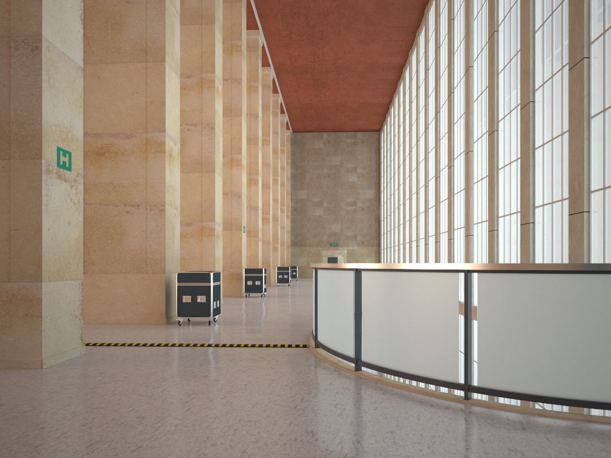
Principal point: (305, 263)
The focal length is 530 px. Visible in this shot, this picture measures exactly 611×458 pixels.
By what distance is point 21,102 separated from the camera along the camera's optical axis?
888cm

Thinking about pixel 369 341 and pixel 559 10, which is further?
pixel 559 10

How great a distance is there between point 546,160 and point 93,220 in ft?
42.6

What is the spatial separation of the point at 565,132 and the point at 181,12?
16.4 metres

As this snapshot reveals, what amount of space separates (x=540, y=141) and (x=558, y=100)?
140 cm

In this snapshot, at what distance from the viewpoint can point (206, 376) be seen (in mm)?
8289

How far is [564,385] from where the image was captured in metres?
6.10

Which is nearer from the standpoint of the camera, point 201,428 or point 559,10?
point 201,428

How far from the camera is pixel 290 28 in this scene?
35024mm

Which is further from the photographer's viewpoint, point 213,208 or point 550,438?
point 213,208

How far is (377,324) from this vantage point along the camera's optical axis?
8053 mm

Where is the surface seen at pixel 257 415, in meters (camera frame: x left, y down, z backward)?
(0.56, 1.77, -6.12)

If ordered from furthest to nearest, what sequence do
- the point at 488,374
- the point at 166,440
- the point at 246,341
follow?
the point at 246,341 → the point at 488,374 → the point at 166,440

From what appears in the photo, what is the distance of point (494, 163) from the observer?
18.6 meters

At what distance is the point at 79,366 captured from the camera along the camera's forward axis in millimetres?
9057

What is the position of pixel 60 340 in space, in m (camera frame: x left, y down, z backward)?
(4.39, 1.38, -9.46)

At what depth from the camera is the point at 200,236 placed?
22098mm

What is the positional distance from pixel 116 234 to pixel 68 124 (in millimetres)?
6160

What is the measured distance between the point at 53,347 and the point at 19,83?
4531 millimetres

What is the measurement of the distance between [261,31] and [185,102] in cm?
1580

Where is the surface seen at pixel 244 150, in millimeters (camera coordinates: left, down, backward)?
(3404, -6295, -29391)

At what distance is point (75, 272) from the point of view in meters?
10.0

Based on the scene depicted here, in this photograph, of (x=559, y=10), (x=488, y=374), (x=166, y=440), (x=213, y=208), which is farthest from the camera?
(x=213, y=208)
